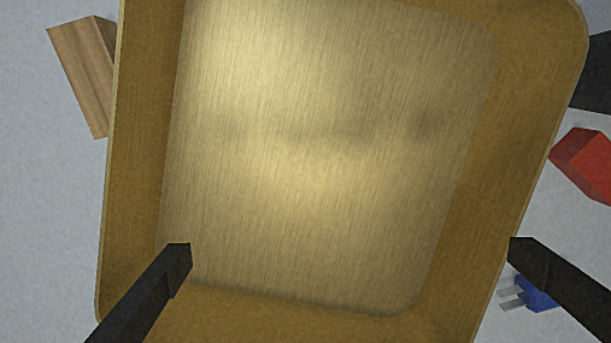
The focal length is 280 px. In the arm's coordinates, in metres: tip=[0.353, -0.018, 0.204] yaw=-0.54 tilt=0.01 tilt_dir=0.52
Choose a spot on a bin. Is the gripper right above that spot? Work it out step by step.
Bin: at (323, 142)
Spot straight below the gripper: (326, 165)
Gap right in the picture ~ -0.003 m
Gap up in the picture ~ 0.017 m
Picture right, in the arm's axes = (cos(yaw), sin(yaw)) = (cos(-0.54), sin(-0.54)) = (0.858, -0.514)
Picture up, in the arm's axes = (-sin(yaw), cos(yaw)) = (0.514, 0.858)
Move = gap right * picture right + gap up * picture up = -0.003 * (0.858, -0.514) + 0.017 * (0.514, 0.858) = (0.006, 0.016) m
Goal = tip + move = (0.353, -0.018) + (0.006, 0.016) = (0.359, -0.002) m
Length of the move = sqrt(0.006**2 + 0.016**2) = 0.017 m
Lined up (within 0.02 m)? 0.017 < 0.02, so yes
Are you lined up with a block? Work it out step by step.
Block: at (88, 66)
Spot straight below the gripper: (326, 165)
Gap right in the picture ~ -0.145 m
Gap up in the picture ~ 0.071 m
Picture right, in the arm's axes = (cos(yaw), sin(yaw)) = (cos(-0.54), sin(-0.54)) = (0.858, -0.514)
Picture up, in the arm's axes = (-sin(yaw), cos(yaw)) = (0.514, 0.858)
Move = gap right * picture right + gap up * picture up = -0.145 * (0.858, -0.514) + 0.071 * (0.514, 0.858) = (-0.088, 0.135) m
Goal = tip + move = (0.353, -0.018) + (-0.088, 0.135) = (0.265, 0.117) m
Length of the move = sqrt((-0.088)**2 + 0.135**2) = 0.161 m
Lined up (within 0.02 m)? 0.161 >= 0.02, so no
